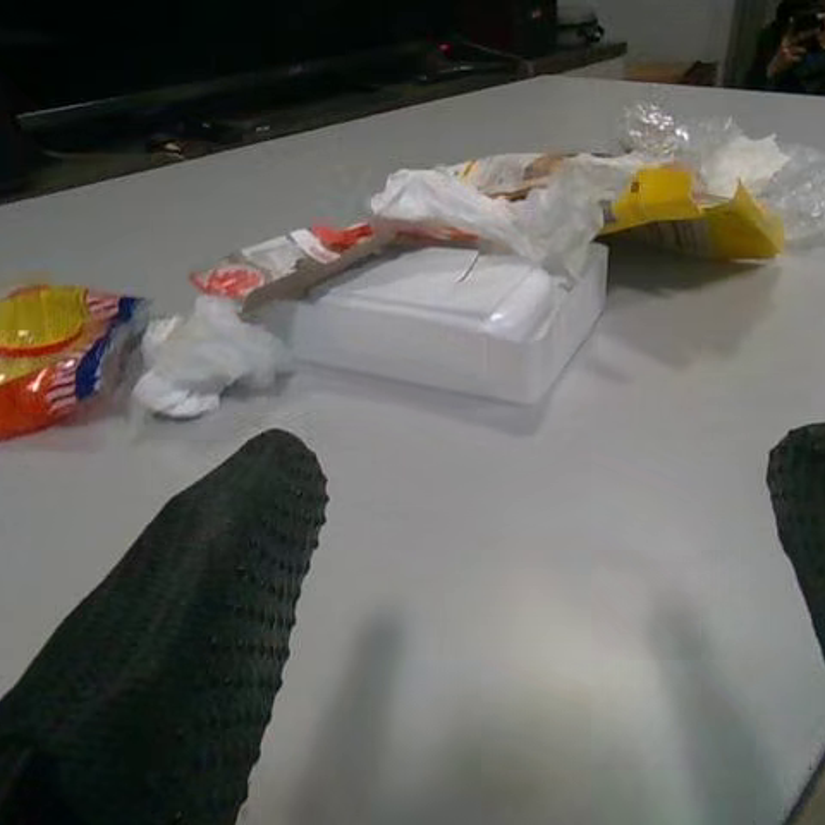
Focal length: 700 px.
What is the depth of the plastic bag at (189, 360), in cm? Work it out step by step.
Actual size ≈ 5.5 cm
Edges: (136, 383), (264, 329)
Apparent size = √((264 − 136)² + (383 − 329)²) = 139 px
Depth = focal length × actual size ÷ apparent size = 700 × 5.5 ÷ 139 = 27.7 cm
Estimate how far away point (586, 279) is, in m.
0.331
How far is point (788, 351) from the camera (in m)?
0.303
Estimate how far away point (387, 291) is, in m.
0.308
